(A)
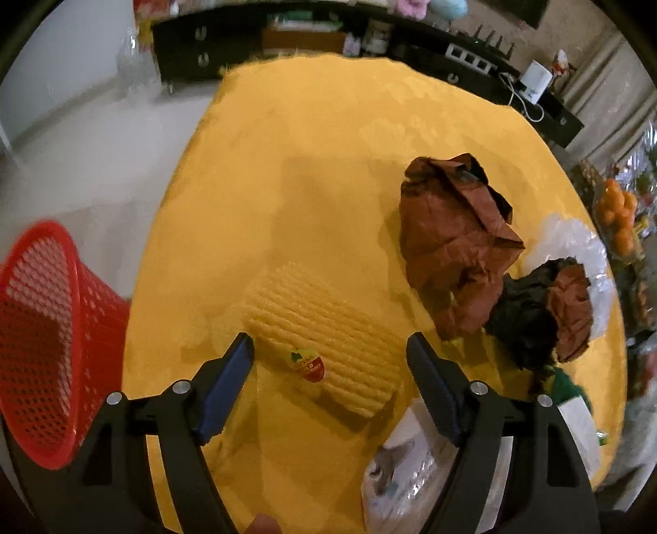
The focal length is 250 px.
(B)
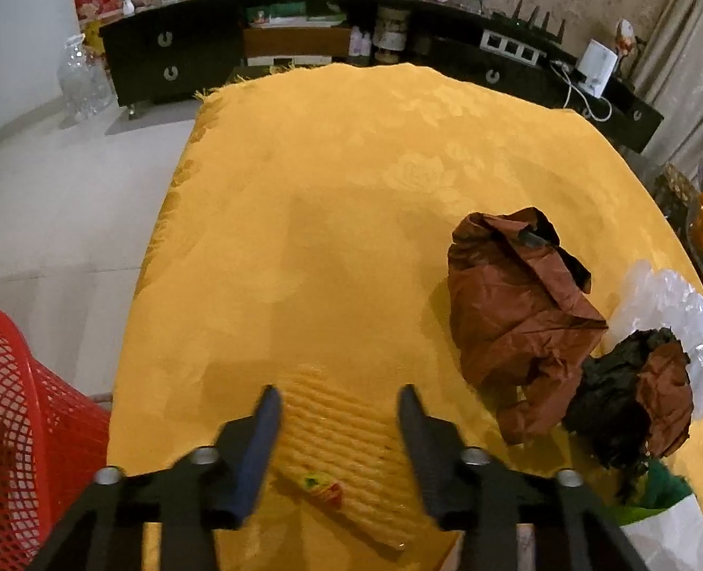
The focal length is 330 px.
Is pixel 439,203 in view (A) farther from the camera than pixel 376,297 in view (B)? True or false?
false
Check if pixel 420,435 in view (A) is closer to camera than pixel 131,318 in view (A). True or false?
true
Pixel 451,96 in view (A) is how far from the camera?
284 mm
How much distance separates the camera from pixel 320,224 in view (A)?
152 mm
